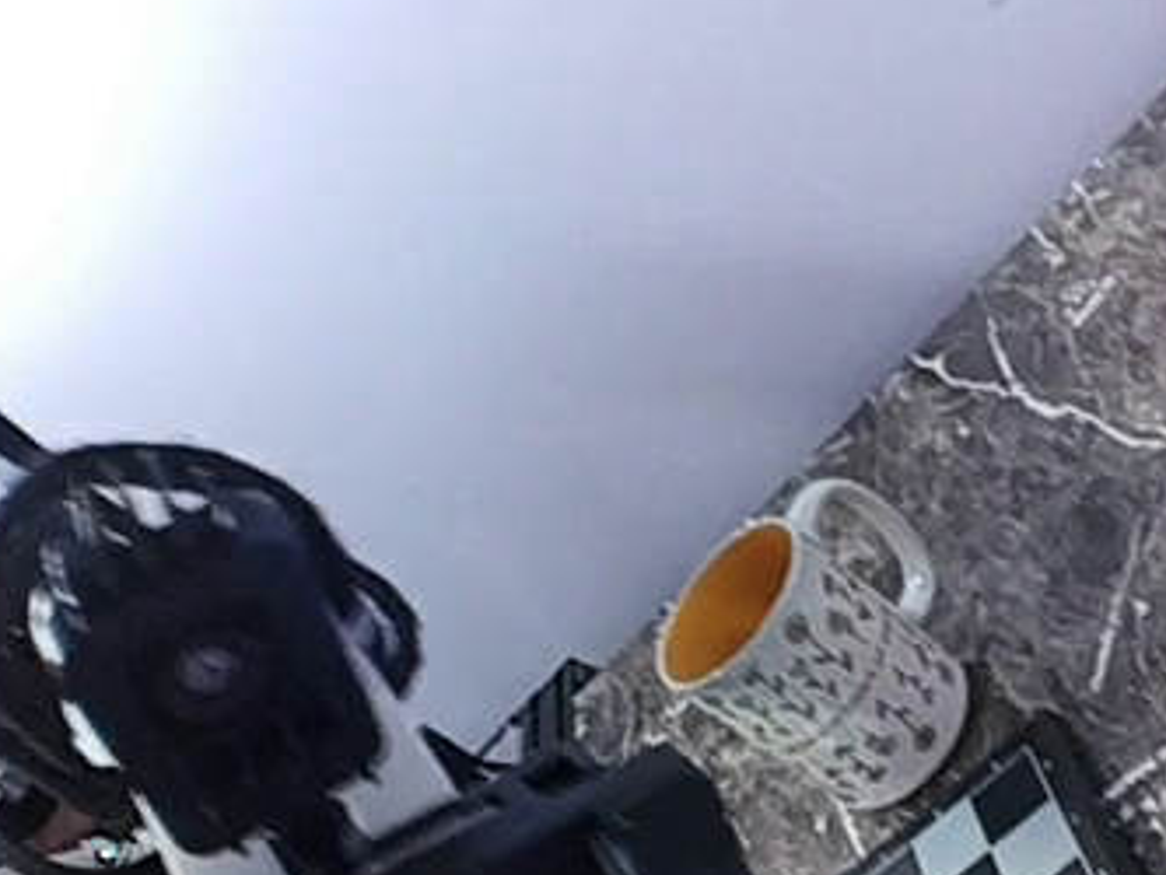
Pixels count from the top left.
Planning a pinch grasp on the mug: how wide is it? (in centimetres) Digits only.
13.5
